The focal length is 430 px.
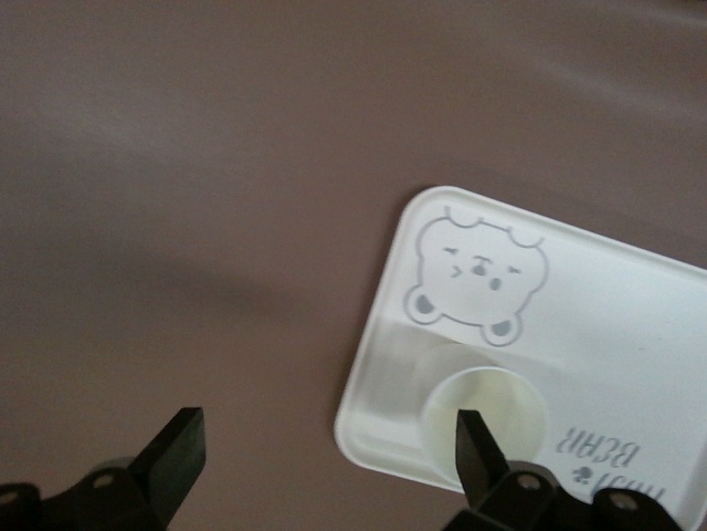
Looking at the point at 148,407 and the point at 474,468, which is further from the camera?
the point at 148,407

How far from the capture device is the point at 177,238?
31.4 cm

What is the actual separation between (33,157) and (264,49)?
0.599 feet

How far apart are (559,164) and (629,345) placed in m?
0.154

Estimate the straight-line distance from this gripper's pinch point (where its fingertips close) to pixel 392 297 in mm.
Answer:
167

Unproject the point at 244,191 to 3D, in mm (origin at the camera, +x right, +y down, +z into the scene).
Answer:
(-82, -57, 312)

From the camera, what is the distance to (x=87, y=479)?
4.16 inches

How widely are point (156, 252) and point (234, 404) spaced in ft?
0.423

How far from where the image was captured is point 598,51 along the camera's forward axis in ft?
1.021

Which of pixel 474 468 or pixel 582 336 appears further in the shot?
pixel 582 336

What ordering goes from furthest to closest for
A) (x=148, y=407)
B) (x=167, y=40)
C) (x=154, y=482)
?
(x=148, y=407)
(x=167, y=40)
(x=154, y=482)

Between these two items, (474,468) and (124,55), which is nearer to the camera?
(474,468)

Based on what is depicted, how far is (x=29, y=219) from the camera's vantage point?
1.012ft

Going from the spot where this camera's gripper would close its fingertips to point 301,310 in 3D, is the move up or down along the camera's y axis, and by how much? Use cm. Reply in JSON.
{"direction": "up", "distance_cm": 3.2}

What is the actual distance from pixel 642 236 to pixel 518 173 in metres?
0.110

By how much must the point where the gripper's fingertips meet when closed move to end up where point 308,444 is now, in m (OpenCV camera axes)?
(-0.028, 0.074, 0.172)

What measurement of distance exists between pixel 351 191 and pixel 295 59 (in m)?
0.102

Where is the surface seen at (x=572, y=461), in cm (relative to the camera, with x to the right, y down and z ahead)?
(17.5, 15.5, 34.5)

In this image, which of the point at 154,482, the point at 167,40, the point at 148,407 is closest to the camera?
the point at 154,482

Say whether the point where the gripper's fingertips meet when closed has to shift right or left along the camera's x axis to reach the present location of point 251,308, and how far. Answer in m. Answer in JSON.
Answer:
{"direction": "left", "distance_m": 0.069}

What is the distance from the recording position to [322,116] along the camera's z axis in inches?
12.15

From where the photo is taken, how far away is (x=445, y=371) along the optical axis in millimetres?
325

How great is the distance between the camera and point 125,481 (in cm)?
10.8

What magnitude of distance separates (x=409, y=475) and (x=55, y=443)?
0.275 m

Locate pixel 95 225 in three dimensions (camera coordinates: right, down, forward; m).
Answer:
(-0.191, -0.033, 0.311)

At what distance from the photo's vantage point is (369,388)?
32.8 centimetres

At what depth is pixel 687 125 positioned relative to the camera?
0.320 meters
